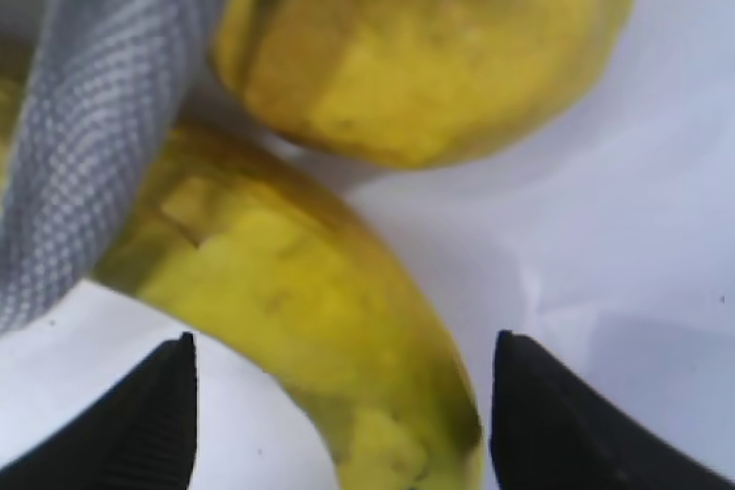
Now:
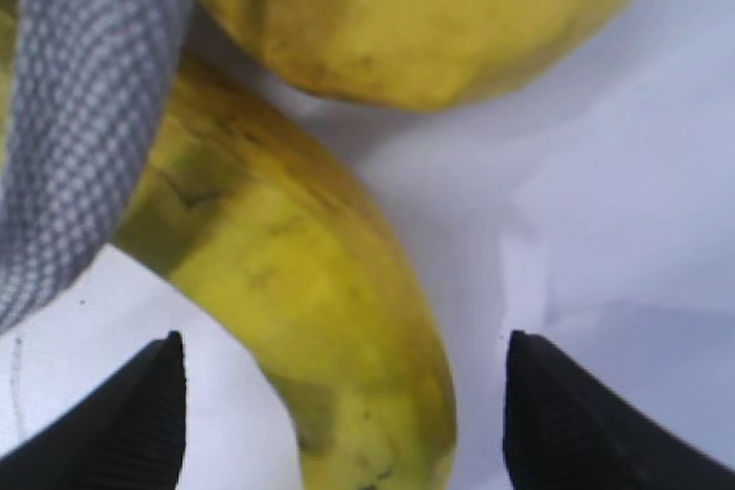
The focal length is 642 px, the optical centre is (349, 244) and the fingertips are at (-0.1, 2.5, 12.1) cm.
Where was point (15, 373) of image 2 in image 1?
out of view
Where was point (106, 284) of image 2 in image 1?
[81, 311]
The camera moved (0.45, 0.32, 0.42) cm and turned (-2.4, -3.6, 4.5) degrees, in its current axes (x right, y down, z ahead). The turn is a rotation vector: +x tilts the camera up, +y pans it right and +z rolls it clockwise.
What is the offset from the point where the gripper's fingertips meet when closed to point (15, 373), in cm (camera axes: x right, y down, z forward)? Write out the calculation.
Same point in image 1: out of view, so can't triangulate
Depth: about 14.4 cm
Right of the camera = (x - centre x) * depth / focal length = (15 - 349) * 14.4 / 642 = -7.5 cm
Down from the camera = (y - centre y) * depth / focal length = (373 - 244) * 14.4 / 642 = 2.9 cm
From the fingertips = (right, down, depth) - fingertips = (-7.5, 2.9, 14.4) - (-0.1, 2.5, 12.1) = (-7.4, 0.4, 2.3) cm
Between the fingers? no
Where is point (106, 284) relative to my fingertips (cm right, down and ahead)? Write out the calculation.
Same point in image 1: (81, 311)
Lens distortion: small
Corrected for the turn = (81, 311) rotated by (2.4, 3.6, -4.5) degrees = (133, 301)
Shift in x = 133 - 106 = 27 px
Pixels from centre = 133 - 349 = -216 px
Depth = (focal length * move right - pixels from centre * move ahead) / shift = (642 * 0.45 - (-216) * 0.42) / 27 = (288.9 - (-90.72)) / 27 = 379.62 / 27 = 14.1 cm
Right of the camera = (x - centre x) * depth / focal length = (106 - 349) * 14.1 / 642 = -5.3 cm
Down from the camera = (y - centre y) * depth / focal length = (284 - 244) * 14.1 / 642 = 0.9 cm
From the fingertips = (right, down, depth) - fingertips = (-5.3, 0.9, 14.1) - (-0.1, 2.5, 12.1) = (-5.2, -1.6, 2.0) cm
Between the fingers? no
